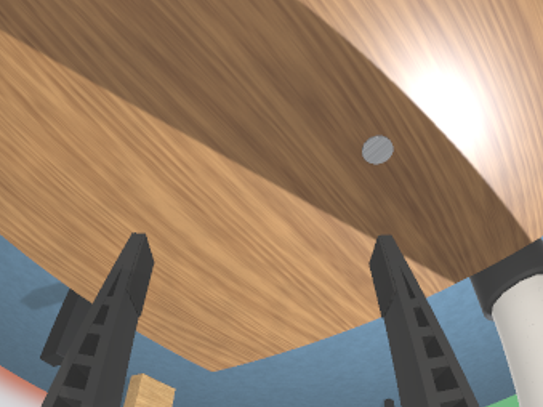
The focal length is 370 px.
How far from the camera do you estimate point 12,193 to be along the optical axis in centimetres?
24.9

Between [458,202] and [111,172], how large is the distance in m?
0.246

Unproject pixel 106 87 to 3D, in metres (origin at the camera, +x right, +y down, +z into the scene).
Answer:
(-0.097, -0.067, 0.192)

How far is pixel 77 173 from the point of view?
234 millimetres

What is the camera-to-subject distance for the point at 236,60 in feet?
0.596

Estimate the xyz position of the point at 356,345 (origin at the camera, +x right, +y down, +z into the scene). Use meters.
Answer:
(0.491, 0.827, 1.983)

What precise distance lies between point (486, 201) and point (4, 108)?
1.156 feet

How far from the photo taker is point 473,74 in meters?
0.179

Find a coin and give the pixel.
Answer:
(377,149)

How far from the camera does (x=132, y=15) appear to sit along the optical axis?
0.540ft

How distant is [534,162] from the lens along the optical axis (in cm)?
21.6

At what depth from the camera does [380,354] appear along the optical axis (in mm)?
2077

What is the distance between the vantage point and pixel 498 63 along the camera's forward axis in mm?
173
